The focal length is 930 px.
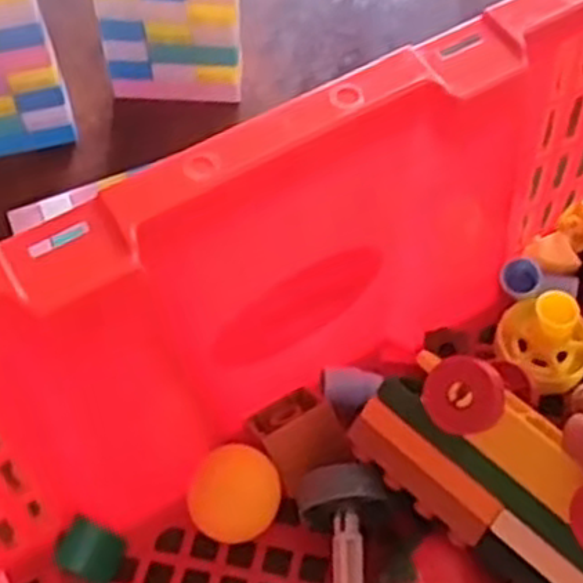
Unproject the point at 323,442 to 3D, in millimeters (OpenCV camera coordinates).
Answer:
(14, 61, 386)

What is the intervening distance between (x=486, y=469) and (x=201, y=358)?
0.112m

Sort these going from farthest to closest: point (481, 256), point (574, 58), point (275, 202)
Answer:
point (481, 256) → point (574, 58) → point (275, 202)

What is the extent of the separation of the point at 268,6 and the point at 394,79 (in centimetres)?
26.1

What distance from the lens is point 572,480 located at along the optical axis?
0.327 meters

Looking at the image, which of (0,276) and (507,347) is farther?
(507,347)

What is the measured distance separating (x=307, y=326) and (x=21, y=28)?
0.625 feet

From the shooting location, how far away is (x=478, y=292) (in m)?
0.425

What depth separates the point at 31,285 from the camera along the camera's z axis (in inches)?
10.85

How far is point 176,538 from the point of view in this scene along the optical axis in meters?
0.395

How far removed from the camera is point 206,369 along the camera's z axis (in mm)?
362

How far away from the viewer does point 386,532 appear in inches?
15.65

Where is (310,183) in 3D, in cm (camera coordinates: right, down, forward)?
(0.6, -3.7, 31.5)

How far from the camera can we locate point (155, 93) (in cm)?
50.1

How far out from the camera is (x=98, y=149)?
49.4cm

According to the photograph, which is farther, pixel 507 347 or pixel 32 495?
pixel 507 347

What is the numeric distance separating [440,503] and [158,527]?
0.392 ft

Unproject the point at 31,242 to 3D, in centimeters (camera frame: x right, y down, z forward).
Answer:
(-7.8, -1.5, 28.3)

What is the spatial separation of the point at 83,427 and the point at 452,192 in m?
0.166

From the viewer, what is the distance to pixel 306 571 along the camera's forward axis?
1.276 feet

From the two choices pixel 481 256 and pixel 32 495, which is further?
pixel 481 256

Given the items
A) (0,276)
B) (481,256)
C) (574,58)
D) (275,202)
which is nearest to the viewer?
(0,276)

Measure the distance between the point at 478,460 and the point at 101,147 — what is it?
10.48 inches
